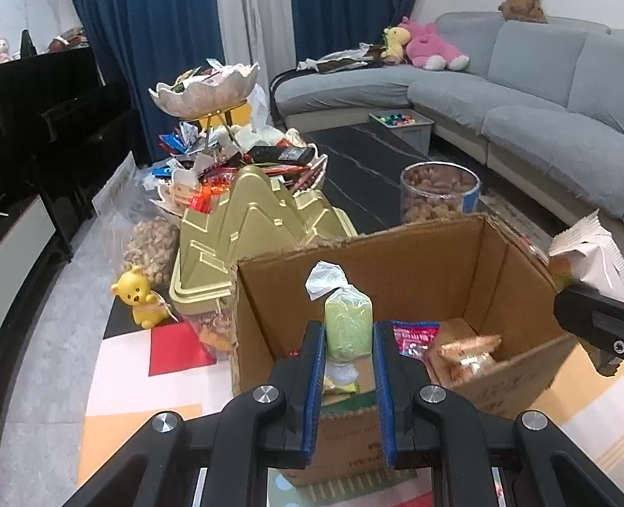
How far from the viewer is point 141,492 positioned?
0.156ft

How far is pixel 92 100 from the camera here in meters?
1.53

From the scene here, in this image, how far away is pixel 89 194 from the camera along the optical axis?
5.843ft

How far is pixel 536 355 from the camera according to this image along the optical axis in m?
0.16

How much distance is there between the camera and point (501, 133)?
1032mm

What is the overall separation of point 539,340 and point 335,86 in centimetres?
178.4

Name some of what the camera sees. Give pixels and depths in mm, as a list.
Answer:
- cardboard box (409,265): 295 mm
- small green snack bag (348,327): 116 mm
- patterned floor mat (135,399): 339 mm

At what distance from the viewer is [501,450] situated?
0.06 meters

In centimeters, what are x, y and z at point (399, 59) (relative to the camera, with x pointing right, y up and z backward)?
(60.4, 141.4, -207.5)

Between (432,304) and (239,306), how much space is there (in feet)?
0.67

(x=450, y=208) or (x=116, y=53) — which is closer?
(x=450, y=208)

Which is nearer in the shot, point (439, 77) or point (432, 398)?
point (432, 398)

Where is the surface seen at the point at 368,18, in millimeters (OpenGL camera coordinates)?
(401, 1870, -2165)

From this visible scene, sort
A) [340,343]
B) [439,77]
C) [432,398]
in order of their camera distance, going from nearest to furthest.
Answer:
[432,398] → [340,343] → [439,77]

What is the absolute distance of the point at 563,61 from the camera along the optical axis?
1.13 metres

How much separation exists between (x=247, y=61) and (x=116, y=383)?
2.41 meters

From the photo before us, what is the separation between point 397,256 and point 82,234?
1.95 metres

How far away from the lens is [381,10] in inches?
83.62
